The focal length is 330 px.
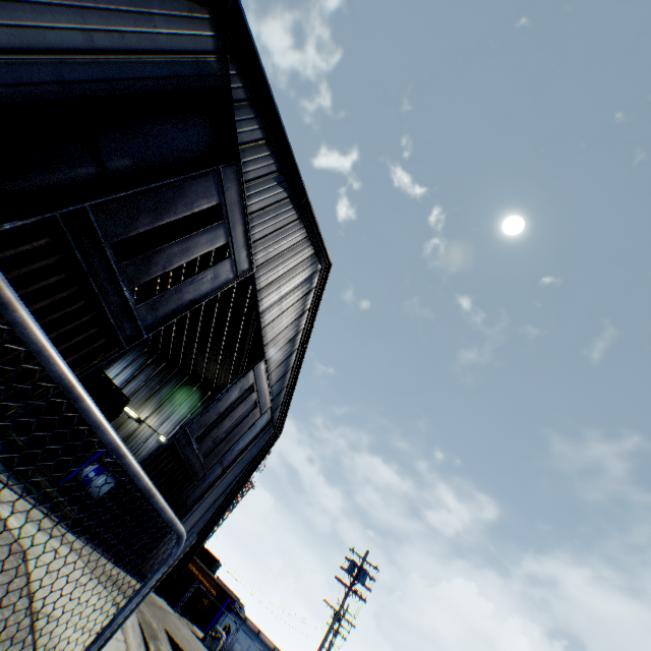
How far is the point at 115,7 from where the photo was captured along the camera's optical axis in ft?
24.5

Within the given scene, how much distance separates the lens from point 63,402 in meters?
14.4

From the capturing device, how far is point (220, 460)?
18.5 metres

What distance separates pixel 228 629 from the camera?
23.3 meters

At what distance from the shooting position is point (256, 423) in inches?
828

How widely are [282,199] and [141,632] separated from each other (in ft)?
53.3

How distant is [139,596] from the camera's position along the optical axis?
2.46 meters

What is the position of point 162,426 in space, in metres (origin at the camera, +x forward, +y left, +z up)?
(25.42, 12.75, -7.90)

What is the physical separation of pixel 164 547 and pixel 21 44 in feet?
69.0

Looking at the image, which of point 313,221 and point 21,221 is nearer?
point 21,221

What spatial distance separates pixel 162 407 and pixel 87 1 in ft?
82.4

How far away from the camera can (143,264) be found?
404 inches

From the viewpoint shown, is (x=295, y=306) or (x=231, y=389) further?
(x=295, y=306)

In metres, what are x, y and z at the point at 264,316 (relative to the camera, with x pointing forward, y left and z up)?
(17.20, 3.20, 0.46)

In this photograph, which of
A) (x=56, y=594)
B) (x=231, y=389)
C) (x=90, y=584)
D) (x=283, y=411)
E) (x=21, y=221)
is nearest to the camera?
(x=56, y=594)

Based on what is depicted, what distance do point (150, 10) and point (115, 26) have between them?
1.07 metres

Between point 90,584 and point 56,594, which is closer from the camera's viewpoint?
point 56,594

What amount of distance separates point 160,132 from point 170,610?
22.5 meters

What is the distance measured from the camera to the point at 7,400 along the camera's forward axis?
859 cm

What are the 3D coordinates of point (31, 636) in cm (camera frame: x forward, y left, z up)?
(536, 485, -511)

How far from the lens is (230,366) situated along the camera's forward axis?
2581 cm

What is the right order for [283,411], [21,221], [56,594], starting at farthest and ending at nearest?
[283,411] → [21,221] → [56,594]

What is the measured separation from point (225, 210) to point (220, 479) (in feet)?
52.5
